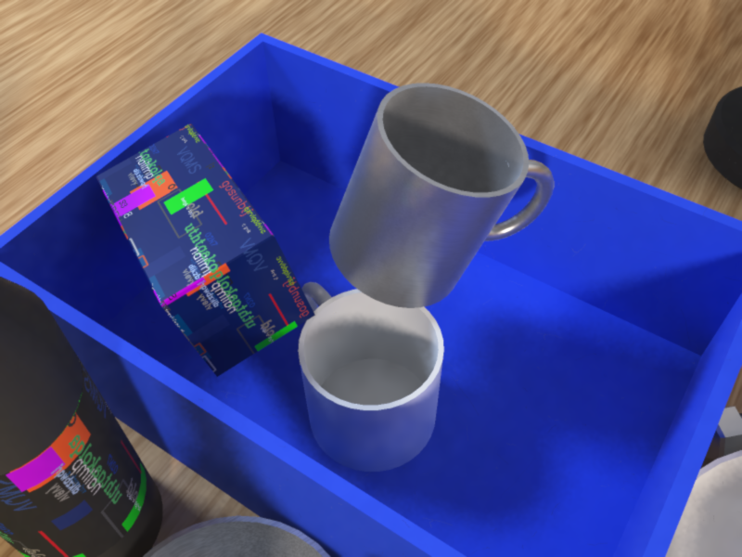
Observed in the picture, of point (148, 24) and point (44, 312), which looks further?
point (148, 24)

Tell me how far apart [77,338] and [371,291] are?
163 millimetres

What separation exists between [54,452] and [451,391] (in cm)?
25.7

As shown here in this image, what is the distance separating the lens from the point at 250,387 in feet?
1.601

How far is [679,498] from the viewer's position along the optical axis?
317mm

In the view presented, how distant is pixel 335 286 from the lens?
0.540 metres

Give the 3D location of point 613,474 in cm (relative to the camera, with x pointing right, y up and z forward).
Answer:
(14.9, -12.0, 44.7)

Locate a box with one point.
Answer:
(205, 250)

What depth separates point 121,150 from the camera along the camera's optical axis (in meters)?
0.462

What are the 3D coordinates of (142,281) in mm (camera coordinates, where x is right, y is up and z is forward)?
(-168, -2, 536)

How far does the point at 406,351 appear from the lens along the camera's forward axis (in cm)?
47.5

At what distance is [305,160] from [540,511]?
13.02 inches

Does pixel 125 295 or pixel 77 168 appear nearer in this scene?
pixel 125 295

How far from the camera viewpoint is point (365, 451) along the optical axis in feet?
1.403

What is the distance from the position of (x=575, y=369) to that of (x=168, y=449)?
0.892 feet

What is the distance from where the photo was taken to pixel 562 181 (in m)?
0.463

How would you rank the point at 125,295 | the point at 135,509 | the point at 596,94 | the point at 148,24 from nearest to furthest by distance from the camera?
the point at 135,509, the point at 125,295, the point at 596,94, the point at 148,24

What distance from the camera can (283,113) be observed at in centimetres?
57.9
